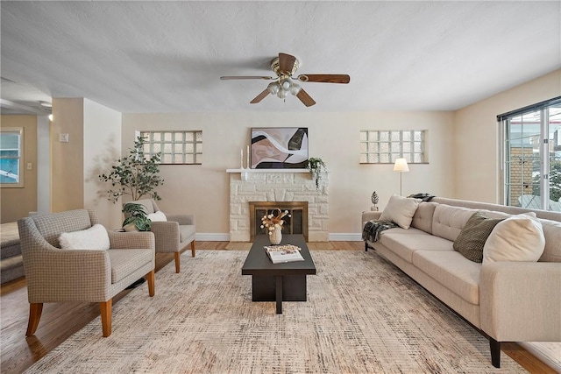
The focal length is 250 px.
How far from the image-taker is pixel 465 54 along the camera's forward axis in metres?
2.49

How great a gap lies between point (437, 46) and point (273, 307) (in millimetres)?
2825

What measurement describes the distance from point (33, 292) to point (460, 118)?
598 cm

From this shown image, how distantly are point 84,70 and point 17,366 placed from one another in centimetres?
286

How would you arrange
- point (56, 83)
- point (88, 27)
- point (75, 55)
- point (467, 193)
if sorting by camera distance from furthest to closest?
1. point (467, 193)
2. point (56, 83)
3. point (75, 55)
4. point (88, 27)

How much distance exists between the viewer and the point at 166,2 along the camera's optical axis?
1764 millimetres

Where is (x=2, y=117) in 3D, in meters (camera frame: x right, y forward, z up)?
(-5.37, 4.80, 1.34)

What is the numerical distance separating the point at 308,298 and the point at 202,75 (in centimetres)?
274

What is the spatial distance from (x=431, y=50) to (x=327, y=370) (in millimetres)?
2817

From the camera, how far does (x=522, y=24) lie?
2.02 m

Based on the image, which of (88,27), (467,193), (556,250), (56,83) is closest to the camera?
(556,250)

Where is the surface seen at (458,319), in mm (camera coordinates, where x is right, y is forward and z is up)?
(1397, 1959, -1041)

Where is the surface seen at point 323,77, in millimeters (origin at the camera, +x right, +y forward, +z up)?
(411, 2404, 1058)

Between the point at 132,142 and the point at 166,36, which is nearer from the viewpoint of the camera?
the point at 166,36

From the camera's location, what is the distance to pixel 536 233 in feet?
5.35

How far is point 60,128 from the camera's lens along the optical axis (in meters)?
3.82

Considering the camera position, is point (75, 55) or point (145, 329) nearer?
point (145, 329)

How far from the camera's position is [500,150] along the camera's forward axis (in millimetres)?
3770

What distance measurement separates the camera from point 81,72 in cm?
290

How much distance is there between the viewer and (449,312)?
206 cm

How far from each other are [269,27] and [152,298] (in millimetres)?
2610

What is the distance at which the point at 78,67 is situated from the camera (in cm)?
279
